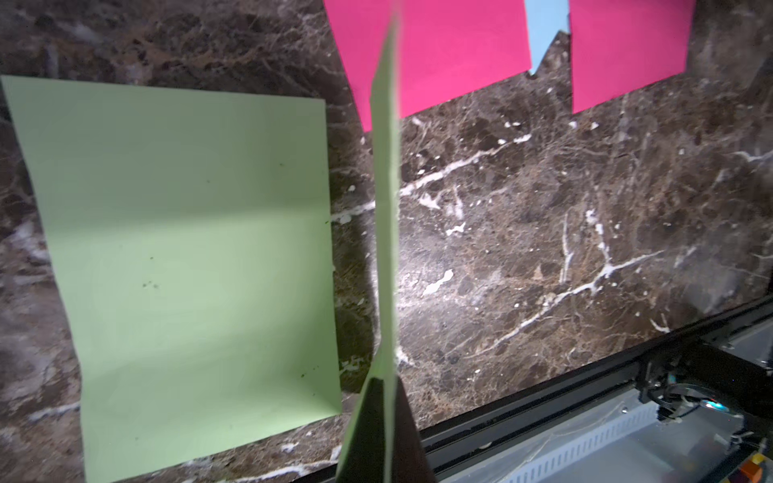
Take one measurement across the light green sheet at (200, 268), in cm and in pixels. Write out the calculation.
Real size: about 22.2 cm
Opposite edges: (162, 88), (238, 445)
Size in pixels = sqrt((238 - 162)^2 + (445 - 88)^2) = 365 px
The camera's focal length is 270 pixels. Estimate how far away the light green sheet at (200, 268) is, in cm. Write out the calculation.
Distance from the camera = focal length * real size / size in pixels = 270 * 22.2 / 365 = 16.4 cm
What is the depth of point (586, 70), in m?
0.235
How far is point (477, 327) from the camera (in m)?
0.253
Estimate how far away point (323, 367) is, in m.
0.207
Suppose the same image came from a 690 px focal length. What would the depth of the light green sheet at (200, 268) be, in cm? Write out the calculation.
Distance from the camera = focal length * real size / size in pixels = 690 * 22.2 / 365 = 42.0 cm
